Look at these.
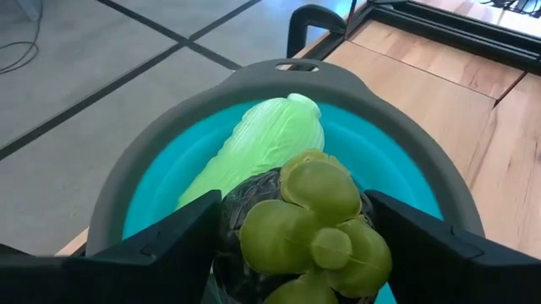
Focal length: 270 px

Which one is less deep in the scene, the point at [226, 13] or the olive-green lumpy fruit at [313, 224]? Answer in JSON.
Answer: {"value": "olive-green lumpy fruit at [313, 224]"}
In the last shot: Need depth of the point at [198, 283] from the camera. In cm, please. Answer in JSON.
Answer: {"value_cm": 8.0}
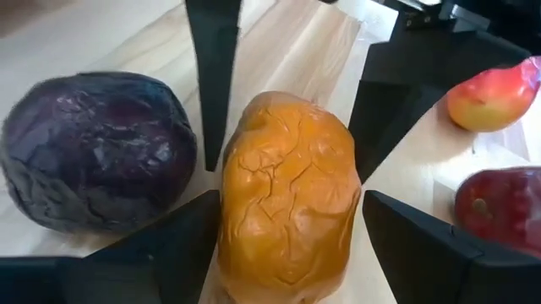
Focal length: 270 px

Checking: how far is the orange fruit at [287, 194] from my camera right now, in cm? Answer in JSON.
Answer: {"value_cm": 8.6}
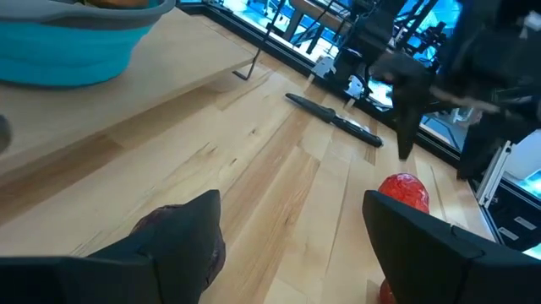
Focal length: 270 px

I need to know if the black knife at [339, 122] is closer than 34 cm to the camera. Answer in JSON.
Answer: {"value": false}
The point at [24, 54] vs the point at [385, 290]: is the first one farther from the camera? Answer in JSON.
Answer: {"value": false}
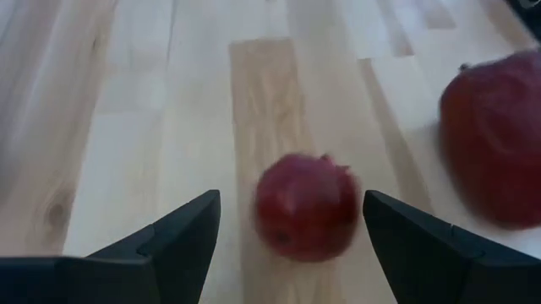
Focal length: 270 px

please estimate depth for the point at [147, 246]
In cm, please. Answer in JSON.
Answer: {"value_cm": 6.1}
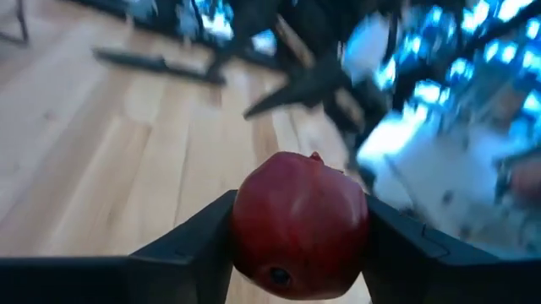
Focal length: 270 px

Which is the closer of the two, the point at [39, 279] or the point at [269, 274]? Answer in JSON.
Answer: {"value": "point at [39, 279]"}
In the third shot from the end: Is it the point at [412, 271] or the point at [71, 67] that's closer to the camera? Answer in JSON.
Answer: {"value": "point at [412, 271]"}
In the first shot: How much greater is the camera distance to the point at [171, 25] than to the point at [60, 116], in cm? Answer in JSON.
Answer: {"value_cm": 52.2}
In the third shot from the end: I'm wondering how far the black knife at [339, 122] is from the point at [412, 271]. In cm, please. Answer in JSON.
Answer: {"value_cm": 44.9}
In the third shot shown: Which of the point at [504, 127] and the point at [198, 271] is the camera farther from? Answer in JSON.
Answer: {"value": "point at [504, 127]"}
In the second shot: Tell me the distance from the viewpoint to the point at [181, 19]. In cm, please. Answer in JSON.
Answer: {"value_cm": 19.2}
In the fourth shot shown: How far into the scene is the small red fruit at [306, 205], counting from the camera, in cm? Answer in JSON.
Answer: {"value_cm": 10.0}
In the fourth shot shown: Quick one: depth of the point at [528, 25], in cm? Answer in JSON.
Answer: {"value_cm": 21.2}
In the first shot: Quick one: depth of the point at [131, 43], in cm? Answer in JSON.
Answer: {"value_cm": 185.7}
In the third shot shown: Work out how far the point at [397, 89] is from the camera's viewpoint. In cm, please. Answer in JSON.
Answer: {"value_cm": 28.3}
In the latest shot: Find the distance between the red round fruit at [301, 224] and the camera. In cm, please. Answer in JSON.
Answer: {"value_cm": 7.5}
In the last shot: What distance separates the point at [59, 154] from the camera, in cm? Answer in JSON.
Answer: {"value_cm": 26.2}
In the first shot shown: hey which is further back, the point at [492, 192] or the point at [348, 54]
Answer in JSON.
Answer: {"value": "point at [348, 54]"}
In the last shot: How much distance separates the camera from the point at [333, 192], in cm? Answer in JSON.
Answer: {"value_cm": 8.1}
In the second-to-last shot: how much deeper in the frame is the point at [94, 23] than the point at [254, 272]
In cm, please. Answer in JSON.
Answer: {"value_cm": 7.5}
